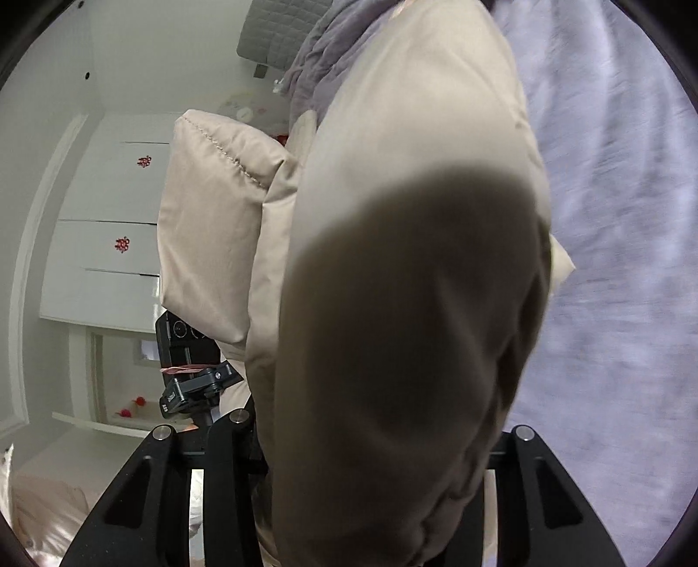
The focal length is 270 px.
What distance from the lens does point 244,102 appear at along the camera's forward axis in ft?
5.238

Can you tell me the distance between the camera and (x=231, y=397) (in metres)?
0.228

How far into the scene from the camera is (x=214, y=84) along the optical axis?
1433mm

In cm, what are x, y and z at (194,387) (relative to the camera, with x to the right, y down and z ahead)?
(-12.5, 7.7, 19.3)

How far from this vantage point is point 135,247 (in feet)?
4.933

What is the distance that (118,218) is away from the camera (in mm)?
1414

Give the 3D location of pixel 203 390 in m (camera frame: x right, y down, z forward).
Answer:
(-0.122, 0.082, 0.203)

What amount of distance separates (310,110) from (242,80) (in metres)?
1.334

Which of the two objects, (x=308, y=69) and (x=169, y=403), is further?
(x=308, y=69)

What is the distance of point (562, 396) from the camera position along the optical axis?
14.1cm

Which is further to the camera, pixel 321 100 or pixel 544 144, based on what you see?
pixel 321 100

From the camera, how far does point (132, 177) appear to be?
1478 millimetres

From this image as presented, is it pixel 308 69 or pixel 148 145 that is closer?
pixel 308 69

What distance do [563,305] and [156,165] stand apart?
95.71 inches

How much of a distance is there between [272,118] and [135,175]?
3.982ft

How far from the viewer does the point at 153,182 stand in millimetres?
1560

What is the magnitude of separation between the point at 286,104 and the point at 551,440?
234.5 cm

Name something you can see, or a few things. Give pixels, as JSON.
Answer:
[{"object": "jacket", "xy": [406, 271]}]
